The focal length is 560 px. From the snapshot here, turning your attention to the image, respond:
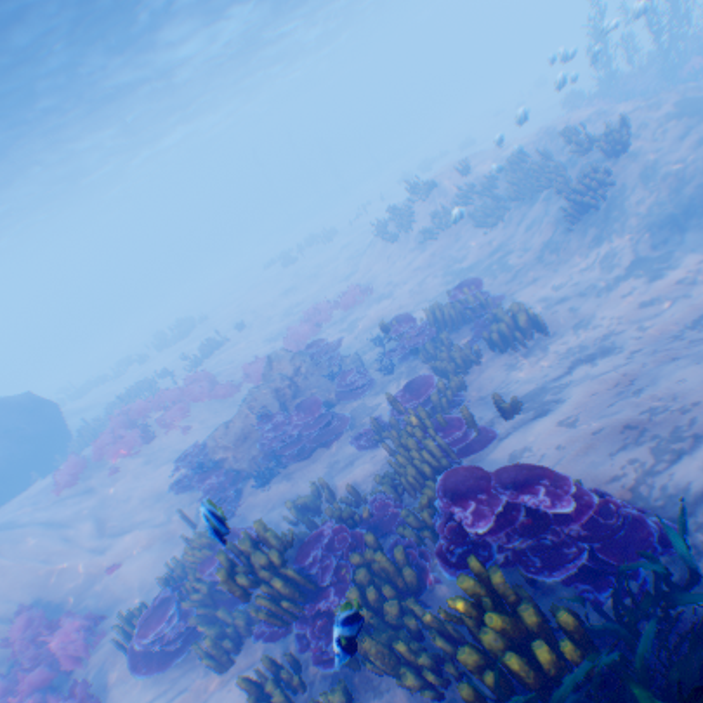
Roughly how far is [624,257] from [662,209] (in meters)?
1.50

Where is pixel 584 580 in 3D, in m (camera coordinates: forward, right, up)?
(5.27, 2.33, -2.30)

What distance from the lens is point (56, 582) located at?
44.8ft

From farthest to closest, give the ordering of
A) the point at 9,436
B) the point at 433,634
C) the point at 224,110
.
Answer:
the point at 224,110 → the point at 9,436 → the point at 433,634

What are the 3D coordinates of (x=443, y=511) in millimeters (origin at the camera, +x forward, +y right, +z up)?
(6191, 1063, -1852)

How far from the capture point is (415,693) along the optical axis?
569cm

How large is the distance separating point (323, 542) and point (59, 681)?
25.7 feet

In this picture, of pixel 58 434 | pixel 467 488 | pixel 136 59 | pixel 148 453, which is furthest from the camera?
pixel 136 59

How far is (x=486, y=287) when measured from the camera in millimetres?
16901

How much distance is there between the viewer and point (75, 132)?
32.2 metres

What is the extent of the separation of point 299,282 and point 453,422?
24.3 metres

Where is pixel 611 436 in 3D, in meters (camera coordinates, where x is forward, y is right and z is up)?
(7.06, 3.40, -1.13)

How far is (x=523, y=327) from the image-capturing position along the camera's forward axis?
1245 cm

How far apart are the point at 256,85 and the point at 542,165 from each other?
43.6 meters

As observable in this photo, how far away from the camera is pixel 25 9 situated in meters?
16.9

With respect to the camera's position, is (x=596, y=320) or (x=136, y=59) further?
(x=136, y=59)

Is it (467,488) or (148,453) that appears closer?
(467,488)

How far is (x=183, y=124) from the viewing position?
167 ft

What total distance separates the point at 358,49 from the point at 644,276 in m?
77.5

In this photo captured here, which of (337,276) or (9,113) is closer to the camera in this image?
(9,113)

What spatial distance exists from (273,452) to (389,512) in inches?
199

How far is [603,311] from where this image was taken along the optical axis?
12.1 meters

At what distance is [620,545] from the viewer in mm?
5230
